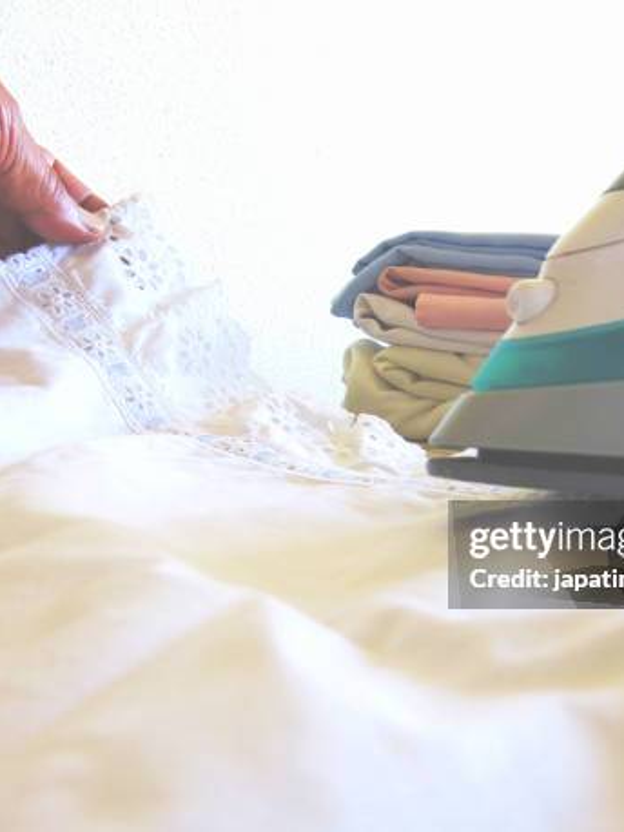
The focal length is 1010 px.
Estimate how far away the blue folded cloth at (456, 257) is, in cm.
43.3
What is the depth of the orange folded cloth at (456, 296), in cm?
42.1
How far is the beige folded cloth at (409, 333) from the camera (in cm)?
43.4
